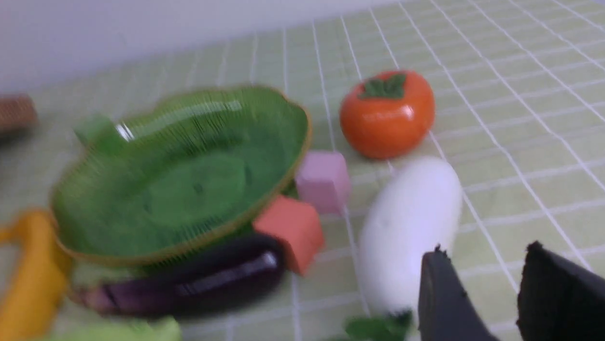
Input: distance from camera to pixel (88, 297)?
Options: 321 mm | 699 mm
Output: 321 mm
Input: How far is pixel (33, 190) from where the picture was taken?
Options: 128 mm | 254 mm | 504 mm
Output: 504 mm
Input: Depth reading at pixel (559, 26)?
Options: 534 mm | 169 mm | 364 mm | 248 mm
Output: 534 mm
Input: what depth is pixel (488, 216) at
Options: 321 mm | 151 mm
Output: 321 mm
